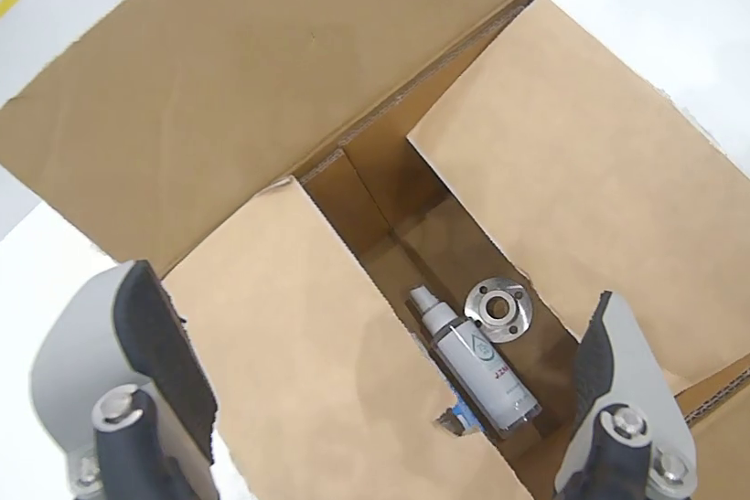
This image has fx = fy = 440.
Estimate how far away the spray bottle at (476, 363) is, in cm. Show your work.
Actual span: about 13.4 cm
Opposite edges: (417, 287), (521, 422)
Span in pixels = sqrt((521 - 417)^2 + (422 - 287)^2) = 170 px
Distance from the camera = focal length * actual span / span in pixels = 440 * 13.4 / 170 = 34.7 cm
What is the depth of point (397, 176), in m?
0.337
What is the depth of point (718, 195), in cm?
21.9
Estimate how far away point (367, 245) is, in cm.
40.4
